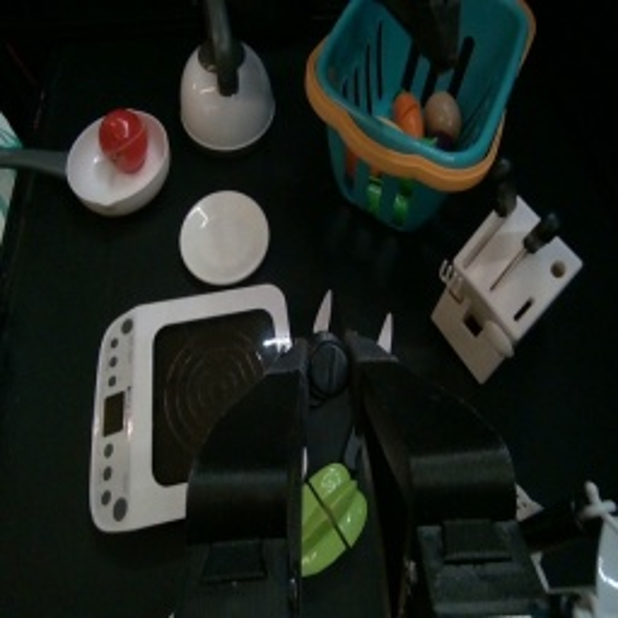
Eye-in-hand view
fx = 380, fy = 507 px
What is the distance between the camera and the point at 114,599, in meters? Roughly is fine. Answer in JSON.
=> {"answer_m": 0.28}
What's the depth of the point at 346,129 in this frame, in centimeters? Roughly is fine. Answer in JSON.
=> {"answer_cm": 34}
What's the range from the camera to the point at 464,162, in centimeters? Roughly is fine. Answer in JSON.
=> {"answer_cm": 31}
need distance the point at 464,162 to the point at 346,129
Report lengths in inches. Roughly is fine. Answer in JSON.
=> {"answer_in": 4}
